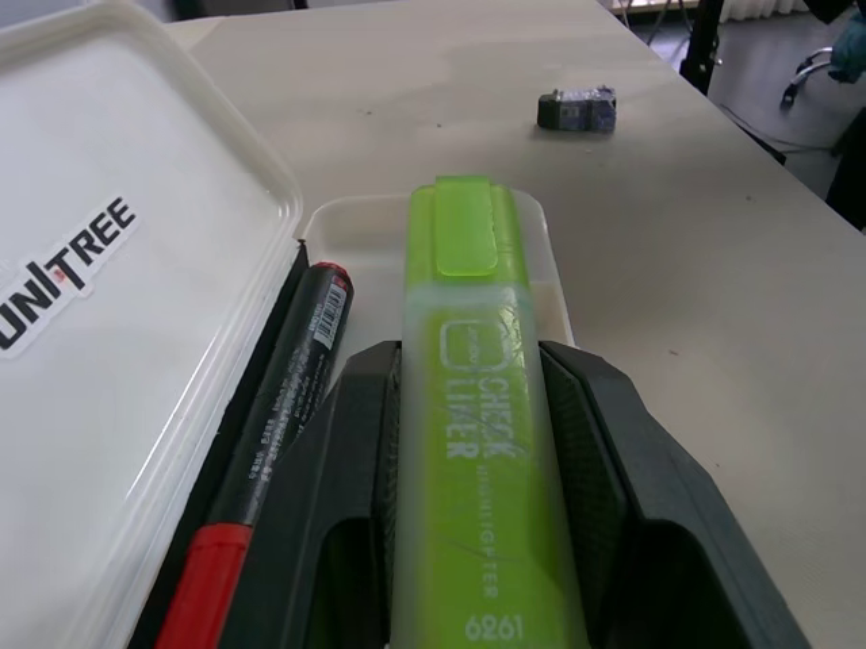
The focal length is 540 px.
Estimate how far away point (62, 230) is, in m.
0.125
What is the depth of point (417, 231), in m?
0.112
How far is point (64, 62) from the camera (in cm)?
14.7
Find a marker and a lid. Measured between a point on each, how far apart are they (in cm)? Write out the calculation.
Marker: at (292, 388), depth: about 14.8 cm
Lid: at (464, 226), depth: about 11.1 cm
Gap across the image: about 5.9 cm
Depth gap = 14.8 - 11.1 = 3.7 cm
Straight-line distance = sqrt(gap across the image^2 + depth gap^2) = sqrt(5.9^2 + 3.7^2) = 7.0 cm
